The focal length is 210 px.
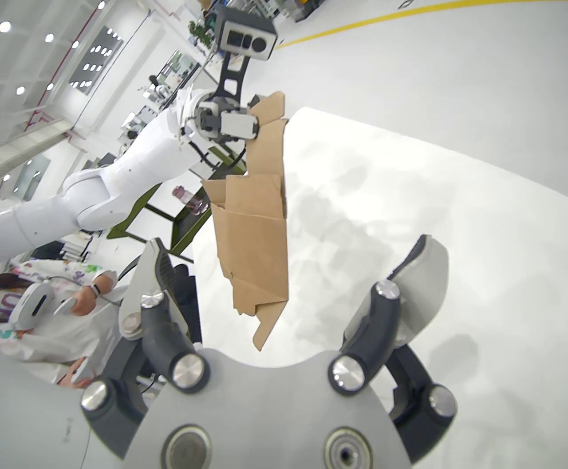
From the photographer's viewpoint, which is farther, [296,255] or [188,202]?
[188,202]

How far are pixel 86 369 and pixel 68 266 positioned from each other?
16.68 inches

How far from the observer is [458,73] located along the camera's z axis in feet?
3.346

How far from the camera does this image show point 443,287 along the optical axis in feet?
0.247

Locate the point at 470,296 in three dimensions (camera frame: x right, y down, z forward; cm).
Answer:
(20.7, 8.0, 21.1)

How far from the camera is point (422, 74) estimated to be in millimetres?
1168

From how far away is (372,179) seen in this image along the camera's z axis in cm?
36.5

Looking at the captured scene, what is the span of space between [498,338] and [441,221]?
0.140 meters

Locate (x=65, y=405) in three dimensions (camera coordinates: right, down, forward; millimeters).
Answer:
(-374, 325, 318)

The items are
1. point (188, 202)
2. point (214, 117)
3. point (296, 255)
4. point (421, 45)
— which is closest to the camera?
point (214, 117)

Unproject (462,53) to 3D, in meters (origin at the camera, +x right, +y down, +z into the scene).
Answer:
(1.026, -0.926, 1.043)

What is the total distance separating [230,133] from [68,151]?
685.4cm

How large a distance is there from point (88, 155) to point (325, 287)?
6926 millimetres

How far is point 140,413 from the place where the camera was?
0.061m

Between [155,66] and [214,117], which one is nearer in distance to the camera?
[214,117]

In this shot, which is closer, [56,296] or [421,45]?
[56,296]

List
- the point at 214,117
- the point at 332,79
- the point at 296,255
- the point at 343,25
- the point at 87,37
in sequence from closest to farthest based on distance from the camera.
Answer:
1. the point at 214,117
2. the point at 296,255
3. the point at 332,79
4. the point at 343,25
5. the point at 87,37

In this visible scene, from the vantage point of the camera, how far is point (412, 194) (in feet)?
0.998

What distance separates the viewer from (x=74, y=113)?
490.0 centimetres

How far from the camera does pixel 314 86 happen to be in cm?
187.4

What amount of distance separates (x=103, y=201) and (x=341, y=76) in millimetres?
1911

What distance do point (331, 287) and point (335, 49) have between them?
2.394m

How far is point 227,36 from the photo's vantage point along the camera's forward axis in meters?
0.226
